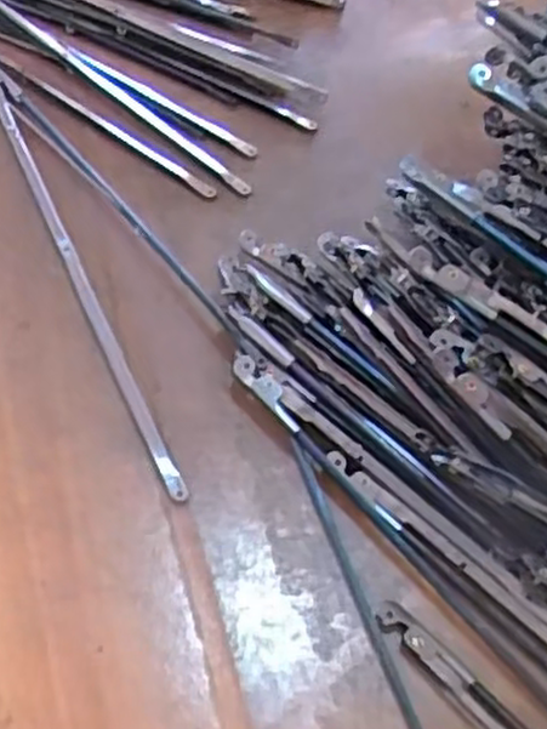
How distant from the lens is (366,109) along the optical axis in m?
0.331

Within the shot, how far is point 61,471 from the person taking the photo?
0.249 m

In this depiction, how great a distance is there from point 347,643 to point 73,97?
0.213 meters

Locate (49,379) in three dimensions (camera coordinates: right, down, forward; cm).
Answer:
(-6.8, 0.4, 26.3)

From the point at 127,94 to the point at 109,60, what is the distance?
0.072ft

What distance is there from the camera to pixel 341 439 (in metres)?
0.252

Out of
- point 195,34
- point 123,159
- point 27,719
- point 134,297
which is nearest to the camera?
point 27,719

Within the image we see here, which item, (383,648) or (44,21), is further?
(44,21)

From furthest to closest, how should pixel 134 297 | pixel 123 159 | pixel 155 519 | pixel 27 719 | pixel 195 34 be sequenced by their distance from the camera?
pixel 195 34 → pixel 123 159 → pixel 134 297 → pixel 155 519 → pixel 27 719

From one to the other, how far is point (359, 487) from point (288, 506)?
2.1 centimetres

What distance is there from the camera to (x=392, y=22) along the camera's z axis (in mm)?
364

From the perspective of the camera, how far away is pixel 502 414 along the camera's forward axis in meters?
0.228

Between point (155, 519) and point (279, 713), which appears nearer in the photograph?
point (279, 713)

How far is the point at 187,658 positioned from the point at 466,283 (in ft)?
0.398

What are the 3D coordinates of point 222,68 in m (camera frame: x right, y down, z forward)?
(-0.020, -0.116, 0.334)

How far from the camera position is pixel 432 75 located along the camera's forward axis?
0.343 metres

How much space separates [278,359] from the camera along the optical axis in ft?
0.854

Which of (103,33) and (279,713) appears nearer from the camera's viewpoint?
(279,713)

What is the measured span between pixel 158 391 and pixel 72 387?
26 mm

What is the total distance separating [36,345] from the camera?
0.879 feet

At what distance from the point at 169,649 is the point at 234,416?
6.8 cm

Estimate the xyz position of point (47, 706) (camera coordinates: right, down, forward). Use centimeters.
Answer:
(-5.5, 8.2, 21.8)

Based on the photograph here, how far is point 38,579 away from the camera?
0.233 metres
